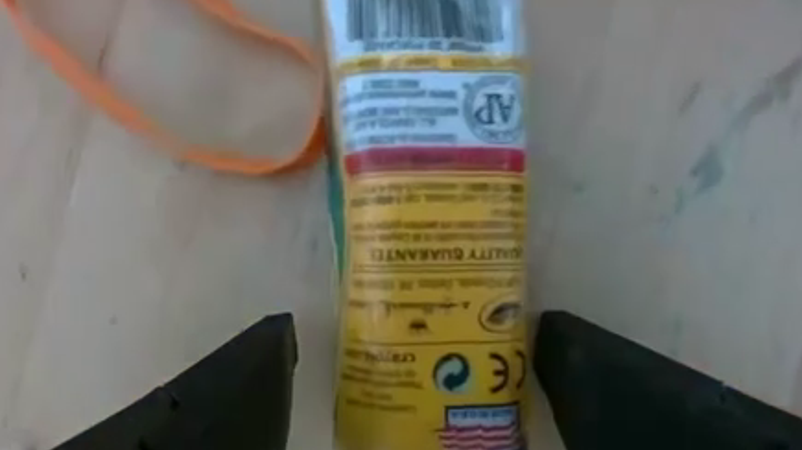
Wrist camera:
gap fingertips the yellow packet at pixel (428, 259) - 2.9cm
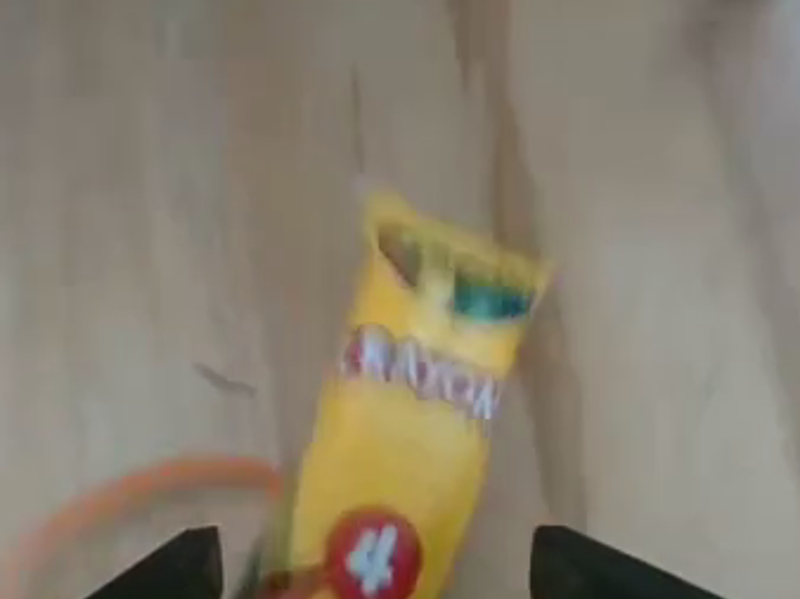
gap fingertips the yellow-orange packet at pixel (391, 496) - 0.8cm
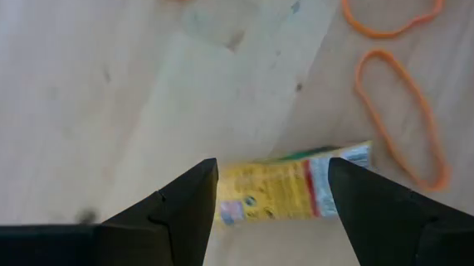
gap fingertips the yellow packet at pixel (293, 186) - 3.6cm
